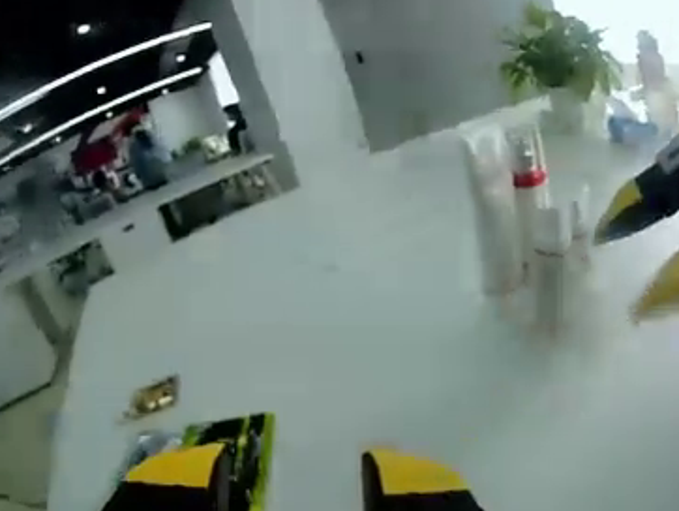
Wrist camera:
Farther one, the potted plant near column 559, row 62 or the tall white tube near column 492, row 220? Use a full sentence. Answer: Checking the potted plant near column 559, row 62 against the tall white tube near column 492, row 220, the farther from the camera turns out to be the potted plant.
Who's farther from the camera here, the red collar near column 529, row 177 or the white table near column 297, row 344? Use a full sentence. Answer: Ranking the red collar near column 529, row 177 and the white table near column 297, row 344 by depth, the farther comes out as the white table.
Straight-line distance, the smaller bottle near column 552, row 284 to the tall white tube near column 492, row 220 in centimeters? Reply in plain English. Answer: Straight-line distance, the smaller bottle near column 552, row 284 to the tall white tube near column 492, row 220: 7.5 cm.
